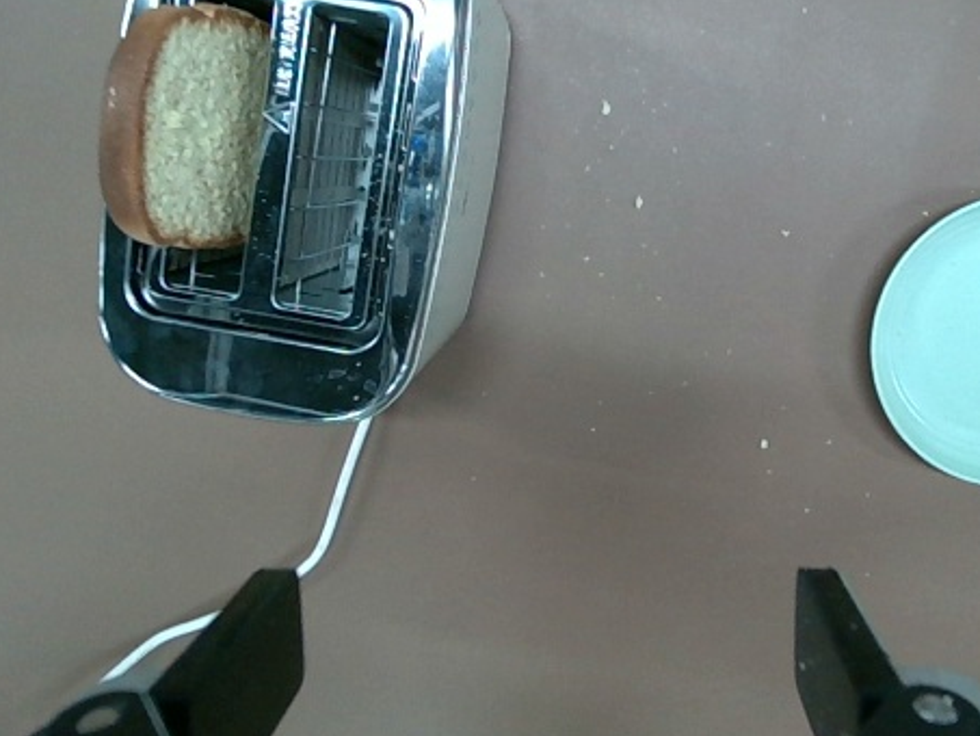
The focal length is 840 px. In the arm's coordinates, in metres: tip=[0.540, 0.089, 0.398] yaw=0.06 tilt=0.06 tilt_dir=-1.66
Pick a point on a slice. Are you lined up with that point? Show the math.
Slice: pixel (191, 66)
Spot straight below the gripper: (594, 272)
Error right in the picture ~ -0.162 m
Error up in the picture ~ 0.121 m
Picture right, in the arm's axes = (cos(yaw), sin(yaw)) = (cos(0.06), sin(0.06)) = (0.998, 0.060)
Picture up, in the arm's axes = (-sin(yaw), cos(yaw)) = (-0.060, 0.998)
Move = error right * picture right + error up * picture up = -0.162 * (0.998, 0.060) + 0.121 * (-0.060, 0.998) = (-0.169, 0.111) m
Target = tip + move = (0.540, 0.089) + (-0.169, 0.111) = (0.371, 0.200) m
Distance to move = sqrt((-0.169)**2 + 0.111**2) = 0.202 m
Lined up (within 0.02 m)? 0.202 >= 0.02, so no
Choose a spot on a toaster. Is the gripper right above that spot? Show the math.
Toaster: pixel (310, 323)
Spot straight below the gripper: (594, 272)
Error right in the picture ~ -0.127 m
Error up in the picture ~ 0.006 m (measured parallel to the ground, though from here the point appears below the landing spot)
Picture right, in the arm's axes = (cos(yaw), sin(yaw)) = (cos(0.06), sin(0.06)) = (0.998, 0.060)
Picture up, in the arm's axes = (-sin(yaw), cos(yaw)) = (-0.060, 0.998)
Move = error right * picture right + error up * picture up = -0.127 * (0.998, 0.060) + 0.006 * (-0.060, 0.998) = (-0.127, -0.002) m
Target = tip + move = (0.540, 0.089) + (-0.127, -0.002) = (0.413, 0.087) m
Distance to move = sqrt((-0.127)**2 + (-0.002)**2) = 0.127 m
Lined up (within 0.02 m)? 0.127 >= 0.02, so no
